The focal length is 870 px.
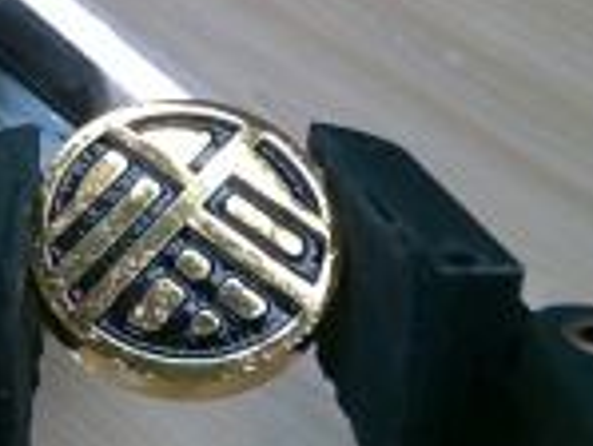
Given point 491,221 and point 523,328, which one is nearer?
point 523,328

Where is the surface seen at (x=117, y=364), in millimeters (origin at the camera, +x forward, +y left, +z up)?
(84, 17, -14)

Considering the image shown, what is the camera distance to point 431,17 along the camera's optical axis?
13.73 inches

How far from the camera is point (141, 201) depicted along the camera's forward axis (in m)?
0.092

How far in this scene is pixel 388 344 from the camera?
0.273 ft

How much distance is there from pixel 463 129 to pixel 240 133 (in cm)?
23.6

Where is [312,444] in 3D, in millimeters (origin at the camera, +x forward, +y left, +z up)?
(257, -3, -61)

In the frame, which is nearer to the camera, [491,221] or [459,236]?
[459,236]

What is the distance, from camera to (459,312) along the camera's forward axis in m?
0.077

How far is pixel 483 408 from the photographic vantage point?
0.267 feet

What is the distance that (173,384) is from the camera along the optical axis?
0.278ft

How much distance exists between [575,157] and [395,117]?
60 mm

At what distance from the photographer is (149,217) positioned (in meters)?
0.091

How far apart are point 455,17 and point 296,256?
27.9 cm

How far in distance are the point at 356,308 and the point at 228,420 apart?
0.176 metres

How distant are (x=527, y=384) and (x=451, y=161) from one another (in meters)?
0.242

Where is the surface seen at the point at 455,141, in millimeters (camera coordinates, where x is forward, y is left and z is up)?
(319, -53, 29)

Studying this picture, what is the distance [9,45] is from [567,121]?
19.6 centimetres

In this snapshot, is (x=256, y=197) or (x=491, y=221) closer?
(x=256, y=197)

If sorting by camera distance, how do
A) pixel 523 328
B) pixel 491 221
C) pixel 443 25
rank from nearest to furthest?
1. pixel 523 328
2. pixel 491 221
3. pixel 443 25

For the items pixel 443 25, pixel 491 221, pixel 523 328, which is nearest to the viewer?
pixel 523 328

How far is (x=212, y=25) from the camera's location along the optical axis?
1.092 feet

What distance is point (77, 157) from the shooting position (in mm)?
93
